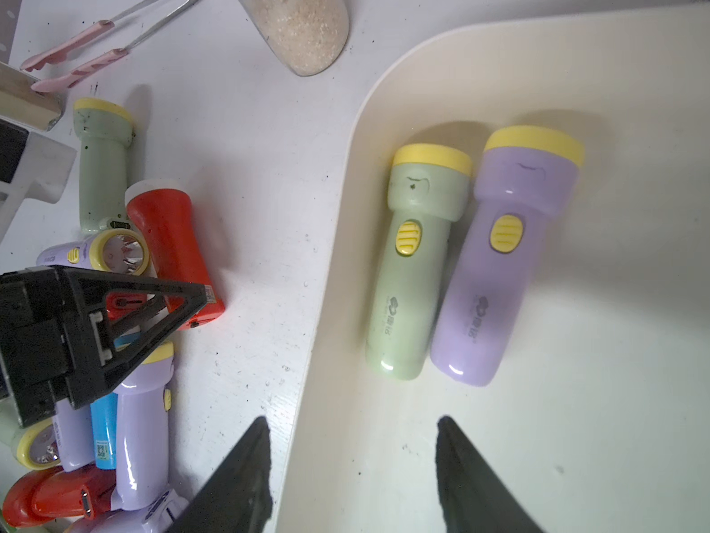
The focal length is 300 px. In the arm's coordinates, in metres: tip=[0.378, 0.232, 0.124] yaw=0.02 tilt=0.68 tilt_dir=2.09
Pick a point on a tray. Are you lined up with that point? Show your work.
Tray: pixel (626, 319)
Where the gripper would land if it went straight down: (407, 376)
Error right in the picture ≈ 0.109 m
Error up in the picture ≈ 0.030 m
Picture right, in the arm's axes = (cos(yaw), sin(yaw)) = (cos(0.02), sin(0.02)) = (1.000, 0.020)
Picture up, in the arm's axes = (-sin(yaw), cos(yaw)) = (-0.020, 1.000)
Move = error right · picture right + error up · picture up = 0.109 · (1.000, 0.020) + 0.030 · (-0.020, 1.000) = (0.108, 0.032) m
Target = tip + move = (0.378, 0.232) + (0.108, 0.032) = (0.486, 0.264) m
Distance to move = √(0.108² + 0.032²) = 0.113 m
Lined up (within 0.02 m)? 0.113 ≥ 0.02, so no
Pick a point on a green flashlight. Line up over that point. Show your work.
Green flashlight: pixel (415, 264)
Where the gripper would land if it went straight down: (407, 376)
Error right in the picture ≈ 0.007 m
Error up in the picture ≈ 0.057 m
Picture right, in the arm's axes = (cos(yaw), sin(yaw)) = (cos(0.02), sin(0.02)) = (1.000, 0.020)
Picture up, in the arm's axes = (-sin(yaw), cos(yaw)) = (-0.020, 1.000)
Move = error right · picture right + error up · picture up = 0.007 · (1.000, 0.020) + 0.057 · (-0.020, 1.000) = (0.006, 0.057) m
Target = tip + move = (0.378, 0.232) + (0.006, 0.057) = (0.384, 0.289) m
Distance to move = √(0.006² + 0.057²) = 0.057 m
Lined up already (within 0.02 m)? 0.057 ≥ 0.02, so no
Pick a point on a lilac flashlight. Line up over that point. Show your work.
Lilac flashlight: pixel (503, 264)
Where the gripper would land if it went straight down: (407, 376)
Error right in the picture ≈ 0.049 m
Error up in the picture ≈ 0.055 m
Picture right, in the arm's axes = (cos(yaw), sin(yaw)) = (cos(0.02), sin(0.02)) = (1.000, 0.020)
Picture up, in the arm's axes = (-sin(yaw), cos(yaw)) = (-0.020, 1.000)
Move = error right · picture right + error up · picture up = 0.049 · (1.000, 0.020) + 0.055 · (-0.020, 1.000) = (0.048, 0.056) m
Target = tip + move = (0.378, 0.232) + (0.048, 0.056) = (0.426, 0.288) m
Distance to move = √(0.048² + 0.056²) = 0.074 m
Lined up already (within 0.02 m)? 0.074 ≥ 0.02, so no
